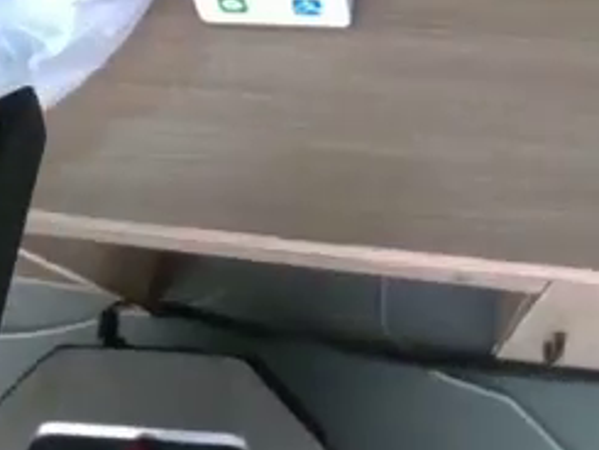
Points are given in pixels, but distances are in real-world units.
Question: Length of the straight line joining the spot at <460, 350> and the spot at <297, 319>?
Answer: That's roughly 9.0 inches.

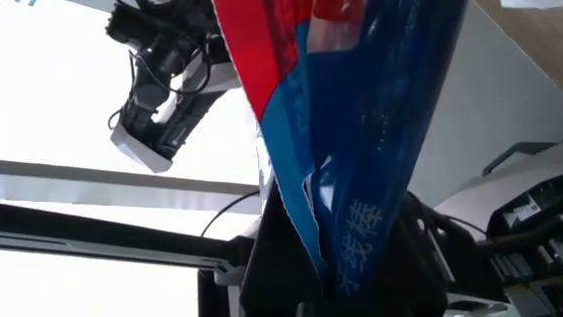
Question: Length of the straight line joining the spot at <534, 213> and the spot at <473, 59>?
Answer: That's roughly 26.4 inches.

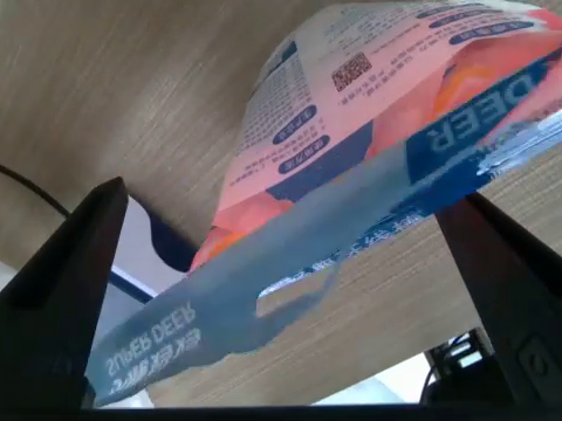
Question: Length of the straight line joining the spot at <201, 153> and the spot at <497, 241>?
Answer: That's roughly 7.2 inches.

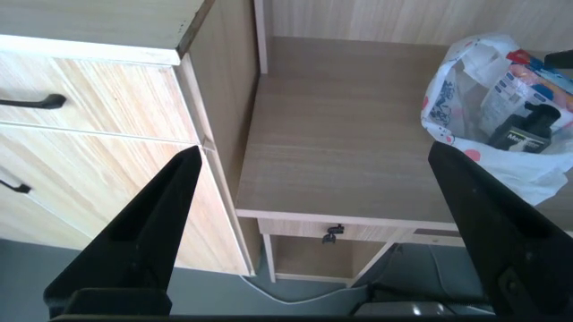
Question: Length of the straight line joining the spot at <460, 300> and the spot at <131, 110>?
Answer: That's roughly 47.4 inches.

